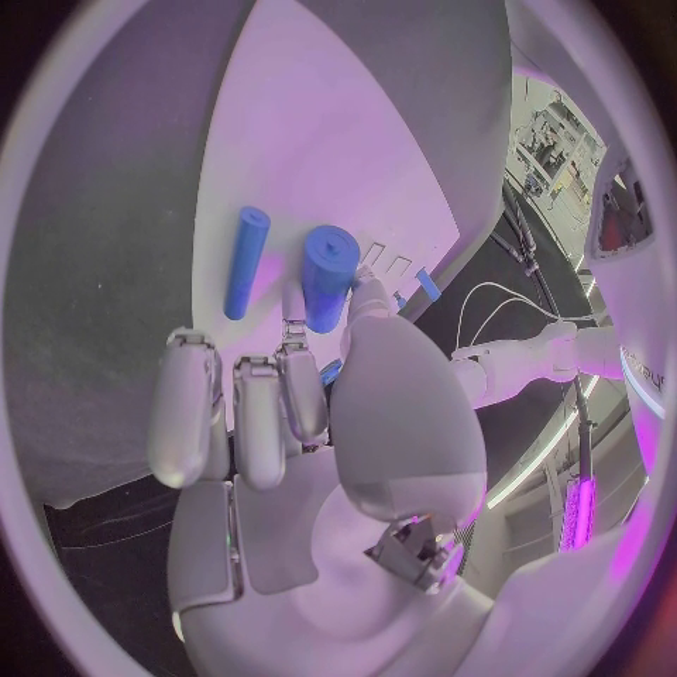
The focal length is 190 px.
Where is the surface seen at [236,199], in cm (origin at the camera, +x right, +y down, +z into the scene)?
(-4.1, -4.8, 6.8)

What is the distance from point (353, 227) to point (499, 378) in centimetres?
40.0

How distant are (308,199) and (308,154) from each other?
0.021m

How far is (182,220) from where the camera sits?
0.198 ft

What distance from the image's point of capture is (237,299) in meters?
0.089

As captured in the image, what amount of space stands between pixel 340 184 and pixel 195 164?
0.241 ft

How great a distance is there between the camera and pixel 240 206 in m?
0.072

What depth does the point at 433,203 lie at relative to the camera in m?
0.160

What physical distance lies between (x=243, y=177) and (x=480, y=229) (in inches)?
21.24

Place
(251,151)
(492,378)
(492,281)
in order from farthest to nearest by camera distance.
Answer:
(492,281) > (492,378) > (251,151)

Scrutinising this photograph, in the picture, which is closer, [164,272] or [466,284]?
[164,272]

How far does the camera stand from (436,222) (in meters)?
0.193

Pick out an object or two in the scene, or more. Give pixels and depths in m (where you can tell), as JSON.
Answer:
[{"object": "thinner blue rod", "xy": [247, 264], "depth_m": 0.078}, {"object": "fat cylinder", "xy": [327, 277]}]

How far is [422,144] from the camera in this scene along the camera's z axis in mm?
98

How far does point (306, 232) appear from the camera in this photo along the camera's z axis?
0.347 ft

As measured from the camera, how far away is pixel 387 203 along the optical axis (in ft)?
0.411

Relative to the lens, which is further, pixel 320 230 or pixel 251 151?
pixel 320 230

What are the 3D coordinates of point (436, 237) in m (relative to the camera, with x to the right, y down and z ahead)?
(0.144, -0.110, 0.225)
